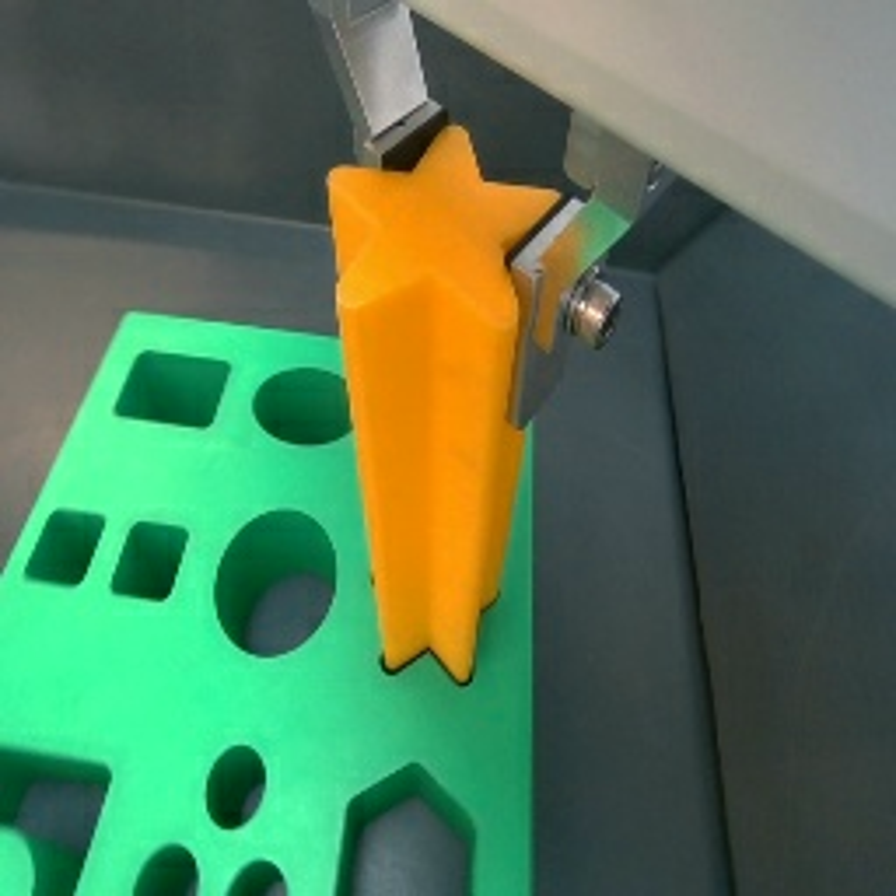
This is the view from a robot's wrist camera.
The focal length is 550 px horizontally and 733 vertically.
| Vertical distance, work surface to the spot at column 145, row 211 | 0.0 cm |
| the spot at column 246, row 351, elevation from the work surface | 5.1 cm |
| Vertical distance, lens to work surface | 27.2 cm |
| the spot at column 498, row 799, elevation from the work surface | 5.0 cm |
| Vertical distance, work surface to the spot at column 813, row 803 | 3.2 cm |
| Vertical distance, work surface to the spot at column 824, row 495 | 6.0 cm |
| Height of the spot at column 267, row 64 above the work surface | 9.0 cm |
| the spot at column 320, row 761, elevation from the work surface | 5.0 cm |
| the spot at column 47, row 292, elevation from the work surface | 0.0 cm |
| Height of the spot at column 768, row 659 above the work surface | 2.8 cm |
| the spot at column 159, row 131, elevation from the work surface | 4.6 cm |
